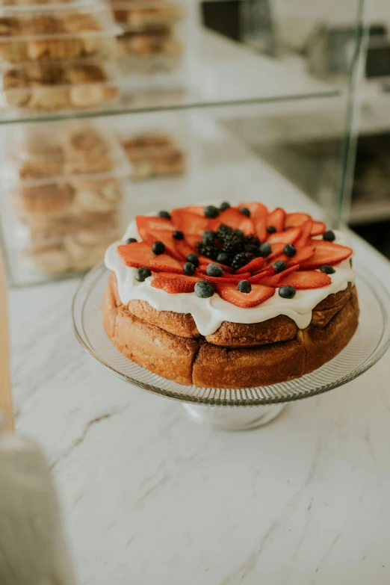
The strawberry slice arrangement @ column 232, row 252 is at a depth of 32.5 inches.
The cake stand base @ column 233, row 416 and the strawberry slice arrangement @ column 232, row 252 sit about 6.3 inches from each other.
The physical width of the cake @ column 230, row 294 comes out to 9.2 inches.
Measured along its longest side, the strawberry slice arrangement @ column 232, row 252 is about 8.9 inches.
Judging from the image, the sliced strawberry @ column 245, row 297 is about 1.9 inches long.
